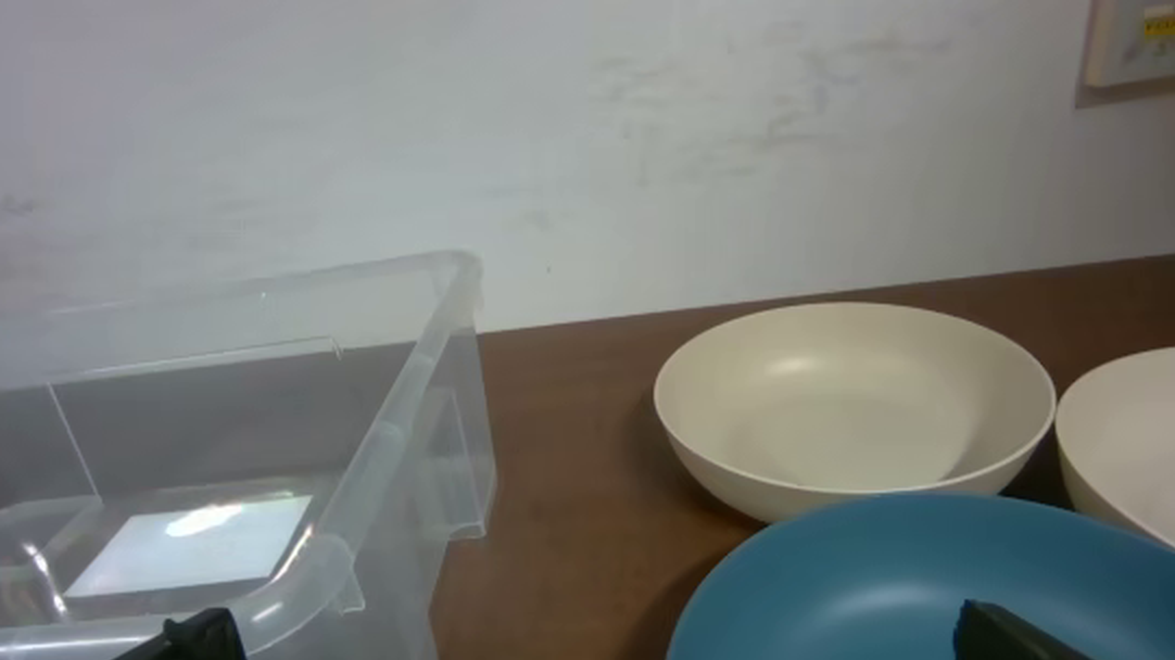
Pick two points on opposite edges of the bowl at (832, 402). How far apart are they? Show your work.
Physical size ~ 19.4 cm
Edges: (665, 429), (1048, 379)
Apparent size = sqrt((1048 - 665)**2 + (429 - 379)**2) = 386 px
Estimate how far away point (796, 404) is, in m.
0.45
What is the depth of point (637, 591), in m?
0.33
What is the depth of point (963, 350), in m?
0.41
